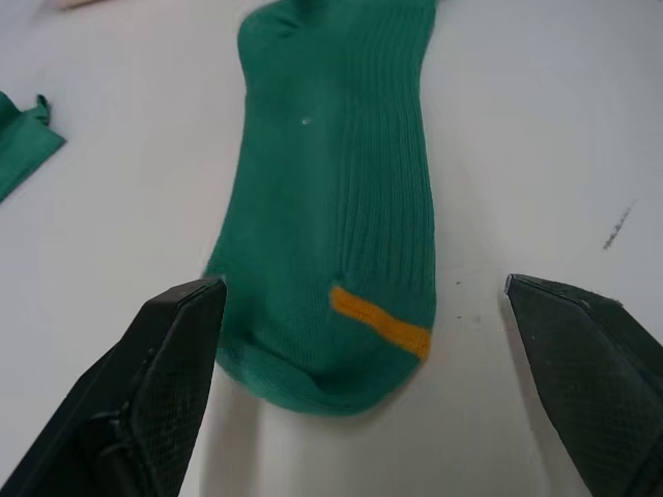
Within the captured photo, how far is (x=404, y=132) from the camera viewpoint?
0.443 ft

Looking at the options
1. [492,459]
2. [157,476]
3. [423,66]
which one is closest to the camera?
[157,476]

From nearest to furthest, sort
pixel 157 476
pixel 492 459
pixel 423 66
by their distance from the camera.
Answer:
pixel 157 476 < pixel 492 459 < pixel 423 66

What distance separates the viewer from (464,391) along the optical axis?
0.098m

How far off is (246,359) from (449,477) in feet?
0.175

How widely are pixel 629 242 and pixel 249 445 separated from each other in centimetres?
11.2

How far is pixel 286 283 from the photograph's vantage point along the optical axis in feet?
0.367

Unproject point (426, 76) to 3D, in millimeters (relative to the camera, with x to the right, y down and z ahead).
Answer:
(37, -68, 162)

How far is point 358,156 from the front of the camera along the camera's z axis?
128 mm

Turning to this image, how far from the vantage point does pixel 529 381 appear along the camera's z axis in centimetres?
9.5

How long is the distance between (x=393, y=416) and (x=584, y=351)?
47mm

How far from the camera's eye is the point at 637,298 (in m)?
0.100

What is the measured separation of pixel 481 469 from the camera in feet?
0.290

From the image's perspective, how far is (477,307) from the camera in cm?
10.7

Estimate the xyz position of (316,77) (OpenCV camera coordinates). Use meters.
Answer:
(-0.006, -0.066, 0.158)

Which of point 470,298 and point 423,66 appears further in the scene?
point 423,66

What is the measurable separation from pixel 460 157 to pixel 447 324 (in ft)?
0.197

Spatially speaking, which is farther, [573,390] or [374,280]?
[374,280]

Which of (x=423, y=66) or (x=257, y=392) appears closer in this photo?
(x=257, y=392)

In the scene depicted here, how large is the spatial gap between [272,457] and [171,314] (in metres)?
0.053

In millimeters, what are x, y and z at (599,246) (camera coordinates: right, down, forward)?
(70, 0, 107)

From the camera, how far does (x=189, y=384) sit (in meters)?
0.076
